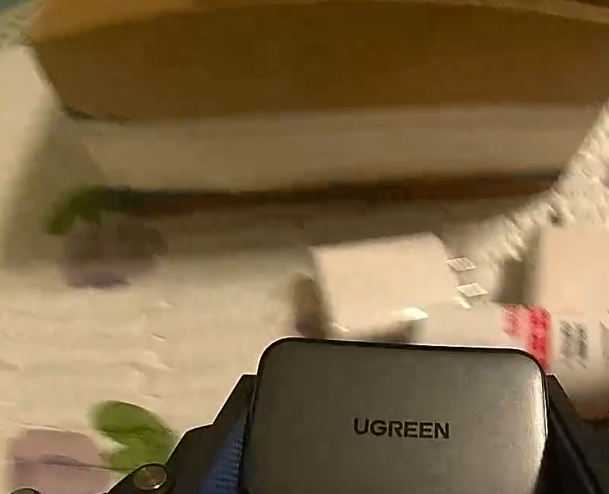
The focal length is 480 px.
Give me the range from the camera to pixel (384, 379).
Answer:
97mm
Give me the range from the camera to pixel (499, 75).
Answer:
138mm
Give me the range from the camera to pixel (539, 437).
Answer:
83mm
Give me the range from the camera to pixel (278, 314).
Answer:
188mm
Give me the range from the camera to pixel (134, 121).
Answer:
153mm
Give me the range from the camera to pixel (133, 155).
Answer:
168mm
